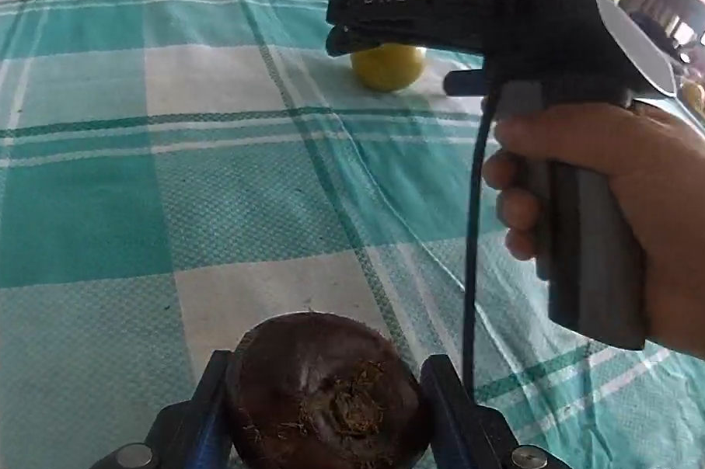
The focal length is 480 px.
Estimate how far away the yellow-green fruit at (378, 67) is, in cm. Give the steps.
Physical size ≈ 4.5 cm
Endpoints: (353, 67), (424, 67)
Size in pixels = 424 - 353 = 71 px
Distance = focal length * physical size / size in pixels = 480 * 4.5 / 71 = 30.4 cm
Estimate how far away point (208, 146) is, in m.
0.23
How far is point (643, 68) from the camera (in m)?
0.13
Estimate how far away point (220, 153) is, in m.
0.23
